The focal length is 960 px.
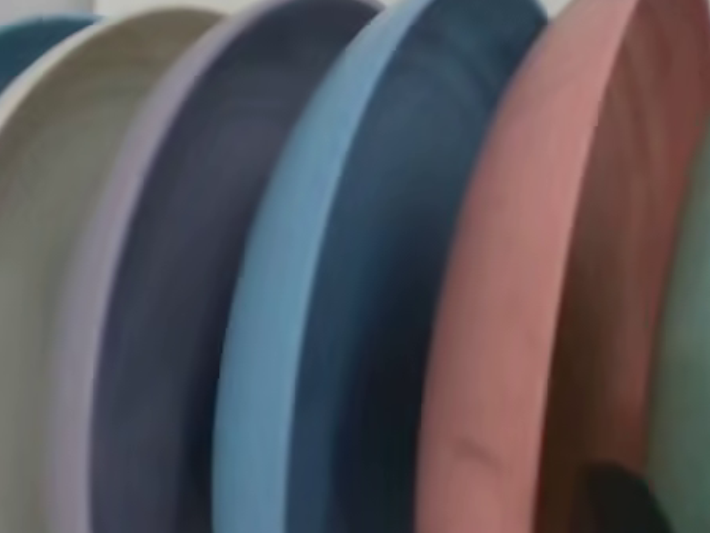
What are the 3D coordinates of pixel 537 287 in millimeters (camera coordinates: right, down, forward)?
(24, 3, 126)

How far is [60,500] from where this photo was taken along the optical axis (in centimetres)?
15.8

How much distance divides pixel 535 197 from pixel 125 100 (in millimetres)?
129

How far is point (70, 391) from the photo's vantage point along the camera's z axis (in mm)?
158

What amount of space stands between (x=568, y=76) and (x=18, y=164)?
11.4cm

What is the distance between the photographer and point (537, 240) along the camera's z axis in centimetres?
12.9

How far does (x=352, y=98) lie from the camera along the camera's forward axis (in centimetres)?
15.4

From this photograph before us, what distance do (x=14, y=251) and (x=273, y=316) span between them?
0.273 ft

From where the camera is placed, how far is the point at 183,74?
18.4 centimetres

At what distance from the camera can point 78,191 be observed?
0.715 ft

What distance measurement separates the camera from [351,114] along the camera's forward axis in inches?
5.96

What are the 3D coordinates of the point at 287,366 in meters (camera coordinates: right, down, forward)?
(-0.010, 0.014, 0.137)

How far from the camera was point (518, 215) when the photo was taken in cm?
13.3

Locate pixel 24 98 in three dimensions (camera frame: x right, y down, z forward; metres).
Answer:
(-0.067, -0.034, 0.199)

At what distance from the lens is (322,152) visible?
0.490 feet

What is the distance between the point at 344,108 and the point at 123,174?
4.2 cm
